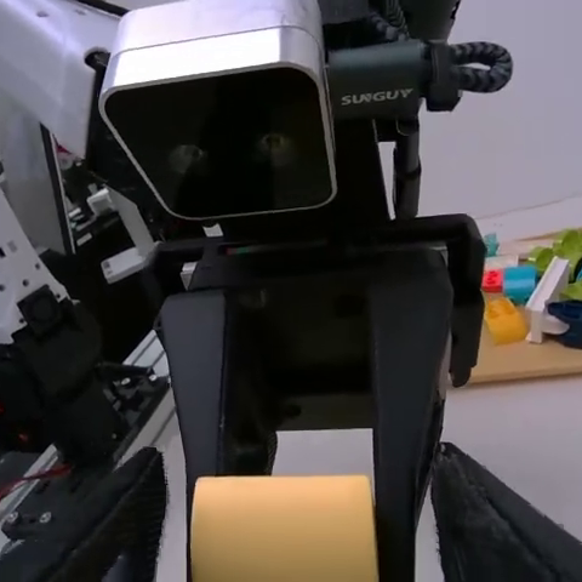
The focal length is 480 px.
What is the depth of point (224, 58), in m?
0.086
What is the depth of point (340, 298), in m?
0.131
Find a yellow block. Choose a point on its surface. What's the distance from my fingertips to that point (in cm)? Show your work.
Where the fingertips would meet: pixel (297, 471), depth ≈ 9.5 cm
Yellow block: pixel (284, 528), depth ≈ 8.4 cm
Ahead = object depth - fingertip depth = 8.4 - 9.5 = -1.1 cm
Right of the fingertips ≈ -0.2 cm
Down from the fingertips ≈ 0.6 cm
Total distance = √(ahead² + right² + down²) = √((-1.1)² + (-0.2)² + 0.6²) = 1.3 cm
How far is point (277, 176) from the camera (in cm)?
10.8
